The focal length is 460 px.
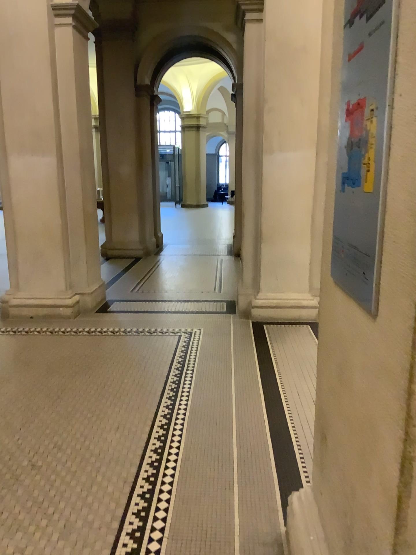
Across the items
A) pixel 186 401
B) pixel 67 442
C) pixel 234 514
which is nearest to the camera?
pixel 234 514

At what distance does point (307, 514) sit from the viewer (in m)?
1.72

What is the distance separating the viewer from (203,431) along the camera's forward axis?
9.06 ft

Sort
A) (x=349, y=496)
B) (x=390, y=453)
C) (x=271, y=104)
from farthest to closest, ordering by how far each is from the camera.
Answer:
(x=271, y=104), (x=349, y=496), (x=390, y=453)

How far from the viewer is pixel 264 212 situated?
4766 millimetres

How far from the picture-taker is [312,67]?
15.0 ft

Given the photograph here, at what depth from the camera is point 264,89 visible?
463 cm

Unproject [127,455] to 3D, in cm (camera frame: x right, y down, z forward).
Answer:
(-43, 100, 251)

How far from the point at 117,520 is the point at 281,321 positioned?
3.09 m

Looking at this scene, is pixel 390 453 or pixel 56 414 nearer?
pixel 390 453

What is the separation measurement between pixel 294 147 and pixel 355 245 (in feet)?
12.2

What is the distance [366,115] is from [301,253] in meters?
3.89

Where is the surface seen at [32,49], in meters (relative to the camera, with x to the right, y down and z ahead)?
(-1.75, -2.21, 4.61)

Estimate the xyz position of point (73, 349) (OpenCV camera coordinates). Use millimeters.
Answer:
(-1180, 686, 4078)

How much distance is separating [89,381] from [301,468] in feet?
5.59

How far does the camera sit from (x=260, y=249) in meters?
4.82

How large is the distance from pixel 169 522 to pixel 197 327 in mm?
2642

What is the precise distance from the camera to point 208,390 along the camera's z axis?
3.29 m

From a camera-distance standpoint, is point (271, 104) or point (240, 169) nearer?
point (271, 104)

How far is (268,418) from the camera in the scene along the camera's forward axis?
2.90 metres

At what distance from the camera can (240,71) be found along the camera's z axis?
4.69m

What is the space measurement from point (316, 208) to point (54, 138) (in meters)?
2.84

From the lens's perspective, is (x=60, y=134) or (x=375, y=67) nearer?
(x=375, y=67)
